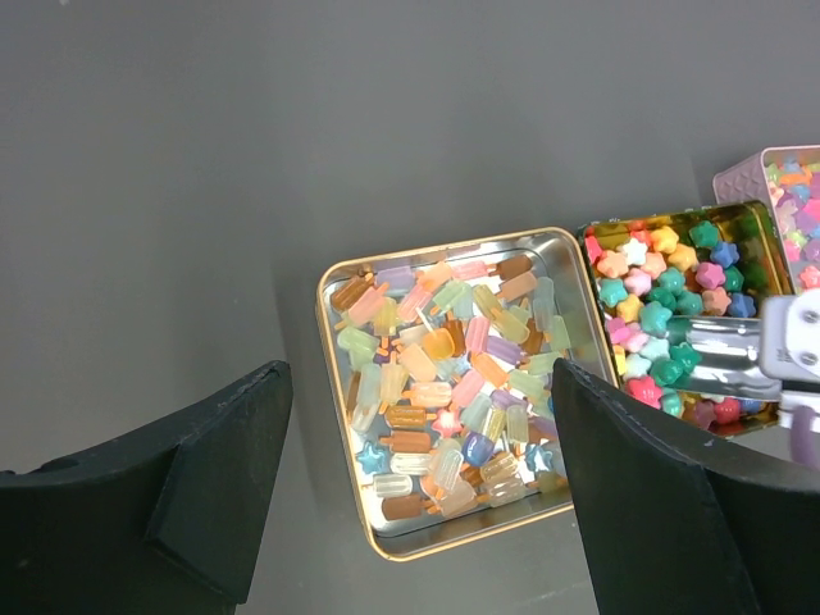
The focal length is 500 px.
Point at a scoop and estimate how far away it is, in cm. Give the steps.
Location: (719, 340)
Opposite edges: (724, 317), (724, 395)
Size in the image = 395 - 317 = 78 px
Physical size ≈ 5.4 cm
Distance = focal length · physical size / size in the image = 500 · 5.4 / 78 = 34.6 cm
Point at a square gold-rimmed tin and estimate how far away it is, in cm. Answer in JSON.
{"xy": [400, 541], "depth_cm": 33.0}
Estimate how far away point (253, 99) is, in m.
0.38
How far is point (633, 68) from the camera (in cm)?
45.3
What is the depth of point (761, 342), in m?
0.25
